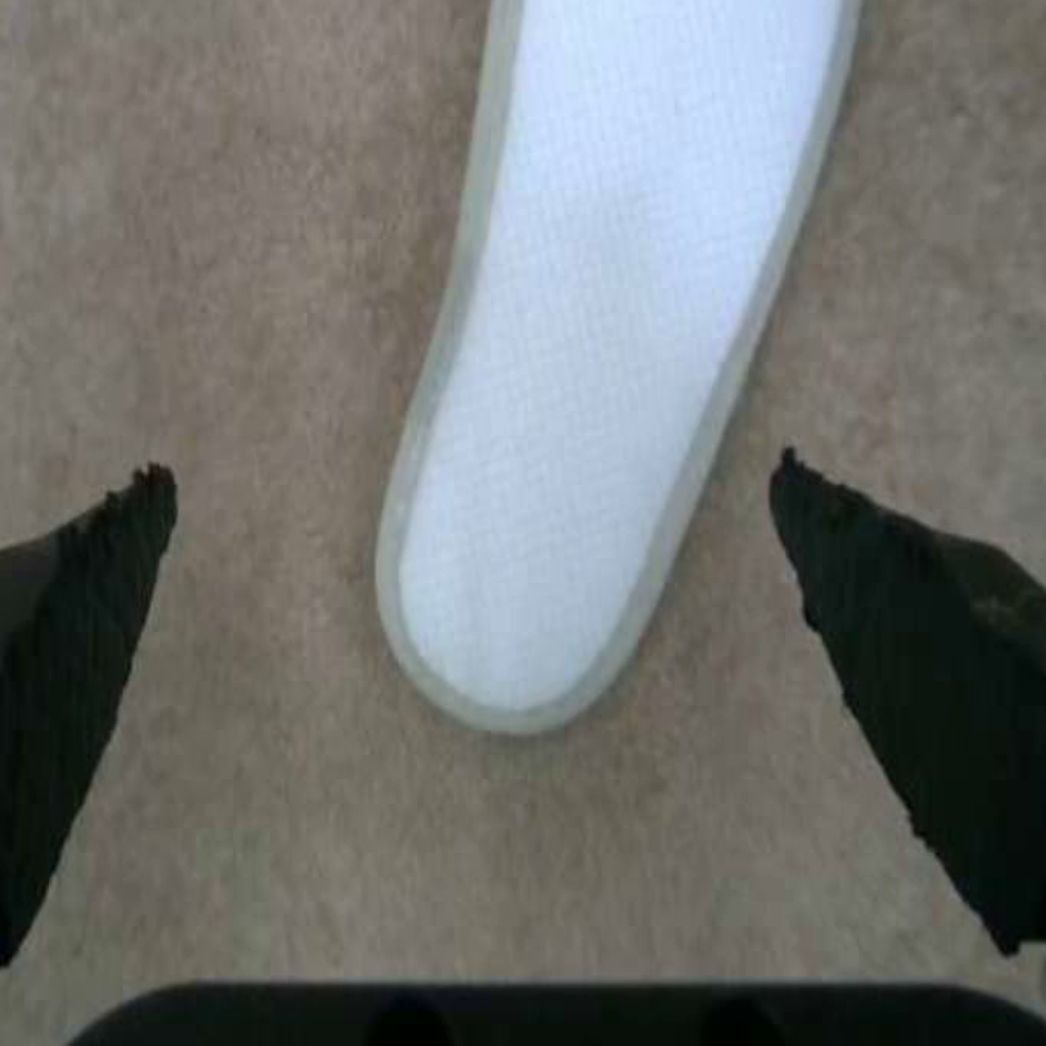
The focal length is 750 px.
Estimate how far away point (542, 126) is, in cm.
22.6
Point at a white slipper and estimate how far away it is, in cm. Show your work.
Location: (660, 88)
Endpoints: (448, 289), (751, 353)
Size in pixels = √((751 - 448)² + (353 - 289)²) = 310 px
Physical size ≈ 9.2 cm
Depth = focal length × physical size / size in pixels = 750 × 9.2 / 310 = 22.3 cm
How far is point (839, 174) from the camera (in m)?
0.231
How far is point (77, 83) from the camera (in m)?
0.320
